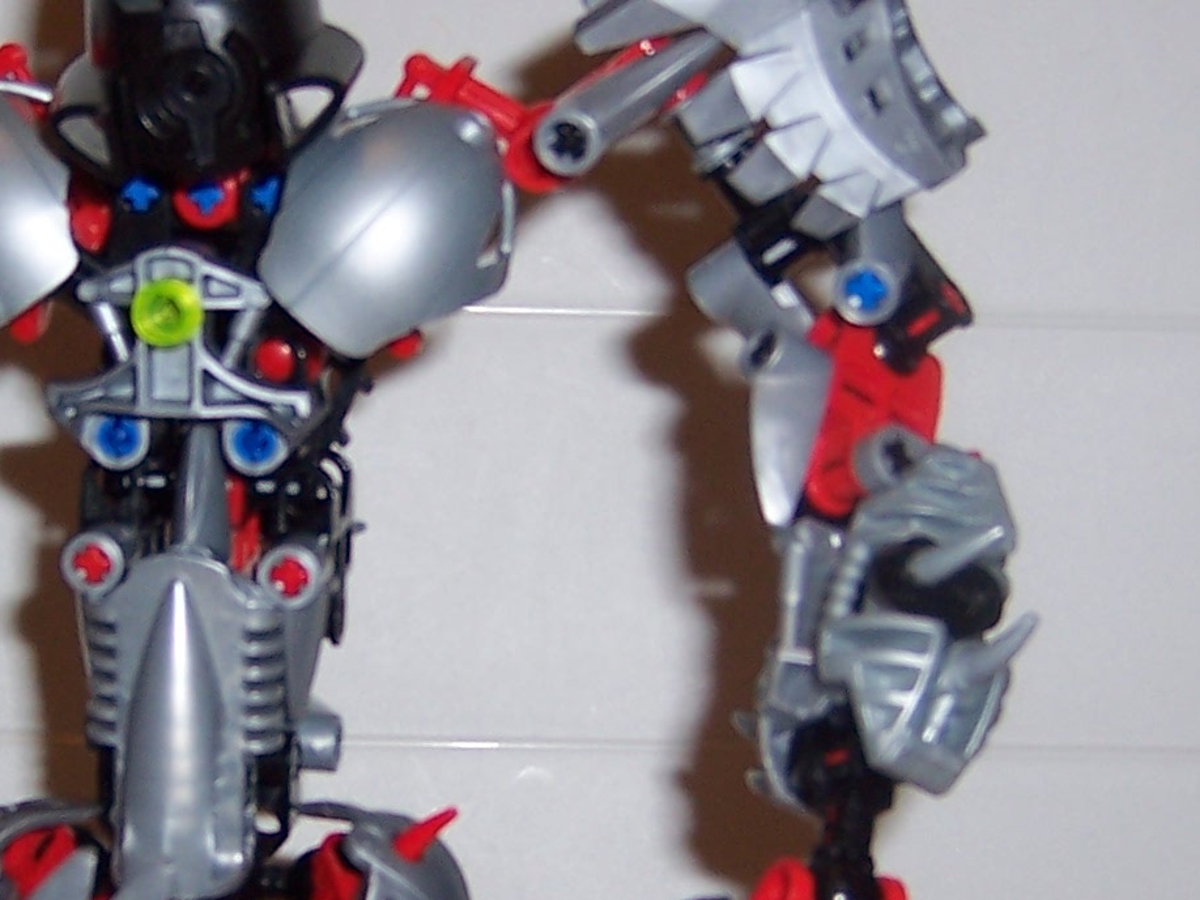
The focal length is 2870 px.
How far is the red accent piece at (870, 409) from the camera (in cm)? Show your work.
Endpoints: (834, 312), (828, 518)
Actual size ≈ 2.5 cm
Size in the image = √((834 - 828)² + (518 - 312)²) = 206 px
Depth = focal length × actual size / size in the image = 2870 × 2.5 / 206 = 34.8 cm
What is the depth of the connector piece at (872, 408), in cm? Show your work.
Endpoints: (835, 313), (828, 519)
Actual size ≈ 2.5 cm
Size in the image = √((835 - 828)² + (519 - 313)²) = 206 px
Depth = focal length × actual size / size in the image = 2870 × 2.5 / 206 = 34.8 cm
